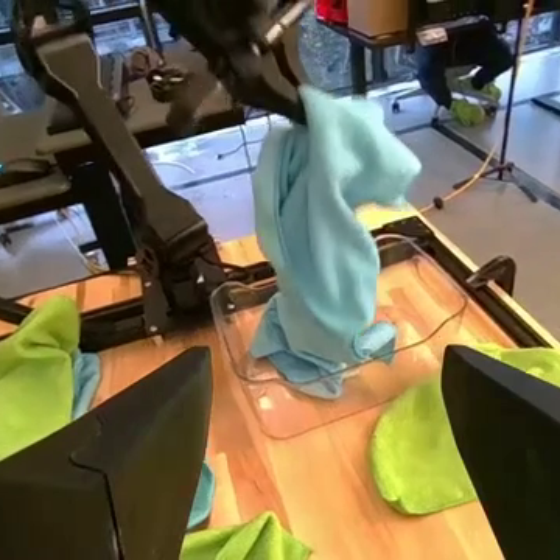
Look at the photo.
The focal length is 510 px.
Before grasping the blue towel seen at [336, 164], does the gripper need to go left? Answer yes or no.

no

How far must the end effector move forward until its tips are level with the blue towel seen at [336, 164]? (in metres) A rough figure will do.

The gripper's remaining advance to be level with the blue towel seen at [336, 164] is 0.33 meters.

